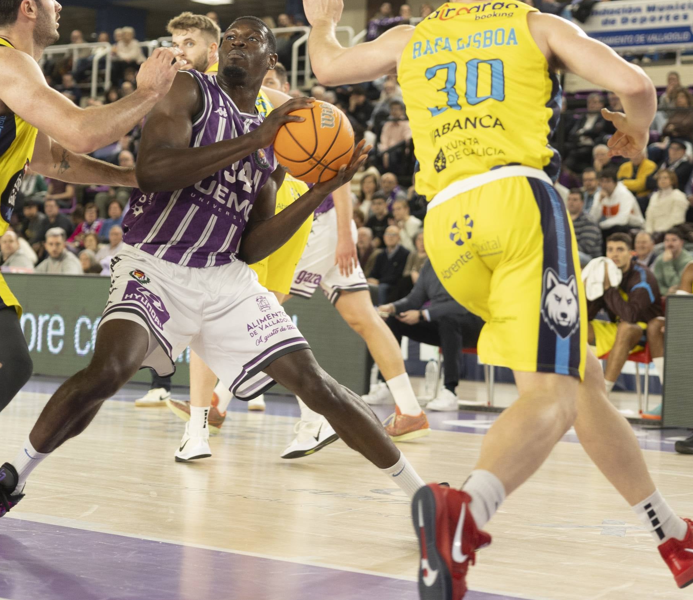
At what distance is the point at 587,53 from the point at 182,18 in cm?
336

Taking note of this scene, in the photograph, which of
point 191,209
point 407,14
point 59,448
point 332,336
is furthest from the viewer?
point 407,14

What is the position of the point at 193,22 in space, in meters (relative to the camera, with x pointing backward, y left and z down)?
(-5.55, 0.81, -1.46)

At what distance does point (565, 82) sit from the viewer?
60.5ft

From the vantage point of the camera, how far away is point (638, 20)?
16227mm

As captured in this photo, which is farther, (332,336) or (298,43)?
(298,43)

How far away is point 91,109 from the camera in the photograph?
332 centimetres

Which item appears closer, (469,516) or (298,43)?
(469,516)

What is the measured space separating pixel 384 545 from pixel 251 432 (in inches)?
135

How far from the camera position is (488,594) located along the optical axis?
3.10 meters

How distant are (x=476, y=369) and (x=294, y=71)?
28.5 ft

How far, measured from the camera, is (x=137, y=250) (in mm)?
3947

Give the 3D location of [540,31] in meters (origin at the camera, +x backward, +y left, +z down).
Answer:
(-2.87, -0.53, -0.73)

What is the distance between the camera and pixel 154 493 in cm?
465

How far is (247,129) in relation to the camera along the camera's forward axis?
419 cm

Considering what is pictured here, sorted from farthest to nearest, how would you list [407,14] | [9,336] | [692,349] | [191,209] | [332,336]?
[407,14] > [332,336] > [692,349] > [191,209] > [9,336]

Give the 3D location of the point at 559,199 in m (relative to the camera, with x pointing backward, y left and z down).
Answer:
(-2.90, -0.59, -0.28)

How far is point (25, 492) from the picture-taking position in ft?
15.0

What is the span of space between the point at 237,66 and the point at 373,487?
2094 mm

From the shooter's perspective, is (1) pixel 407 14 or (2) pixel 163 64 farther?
(1) pixel 407 14

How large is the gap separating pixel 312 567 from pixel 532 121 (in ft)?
5.15

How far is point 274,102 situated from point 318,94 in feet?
36.6

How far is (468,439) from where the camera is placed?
701 centimetres
